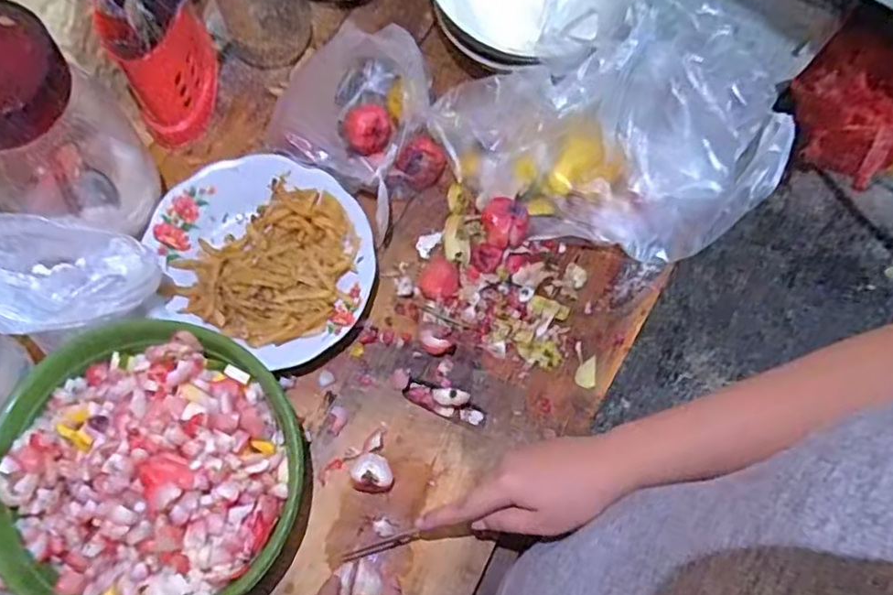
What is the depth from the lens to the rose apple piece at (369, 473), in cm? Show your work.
Edge pixels: (349, 474), (393, 474)
Physical size parallel to the image plane ≈ 3.8 cm
Size in pixels = 393 - 349 = 44 px
Focal length ≈ 620 px
Distance = focal length · physical size / size in pixels = 620 · 3.8 / 44 = 53.5 cm
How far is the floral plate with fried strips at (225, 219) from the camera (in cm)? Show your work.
Edge pixels: (142, 242), (375, 242)
Physical size parallel to the image plane ≈ 21.9 cm
Size in pixels = 375 - 142 = 233 px
Distance = focal length · physical size / size in pixels = 620 · 21.9 / 233 = 58.3 cm
